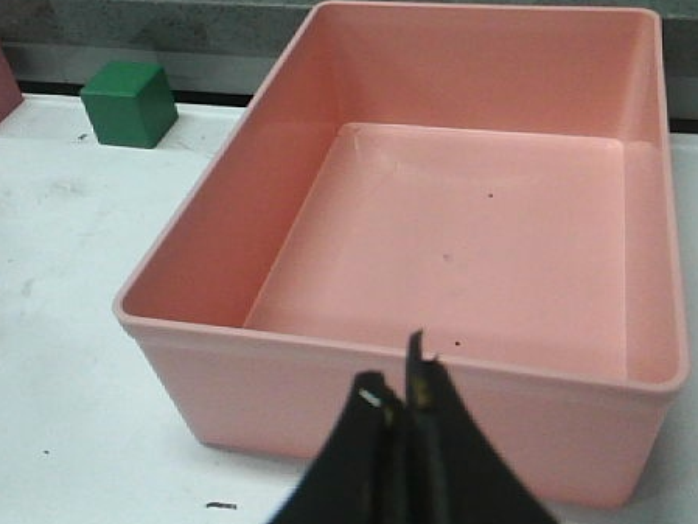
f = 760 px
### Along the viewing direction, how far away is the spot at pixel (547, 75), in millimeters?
I'd estimate 539 mm.

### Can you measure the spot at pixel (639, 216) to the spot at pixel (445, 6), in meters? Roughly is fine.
Approximately 0.20 m.

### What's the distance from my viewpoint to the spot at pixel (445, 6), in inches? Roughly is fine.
Maybe 21 in.

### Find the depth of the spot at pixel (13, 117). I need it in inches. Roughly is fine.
27 in, roughly.

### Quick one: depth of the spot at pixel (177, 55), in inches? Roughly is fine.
Around 25 in.

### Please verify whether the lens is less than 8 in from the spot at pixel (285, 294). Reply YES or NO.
NO.

